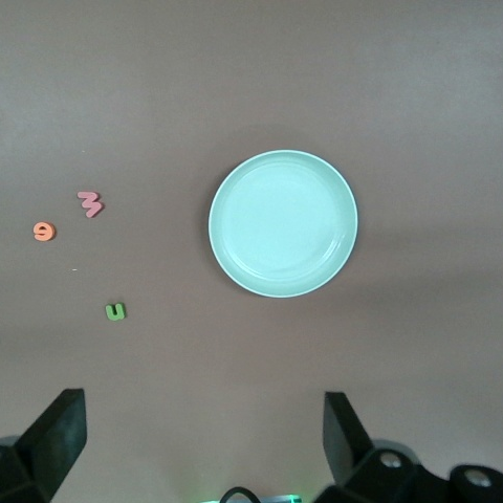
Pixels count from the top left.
Prompt: By how much should the gripper move forward to bring its tips level with the blue plate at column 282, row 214, in cm?
Response: Roughly 40.1 cm ahead of the tips.

Prompt: what in-plane offset gets the end effector aligned with the blue plate in the wrist cam view
(Unit: cm)
Response: Needs 7.9 cm right and 6.7 cm up to point at the blue plate.

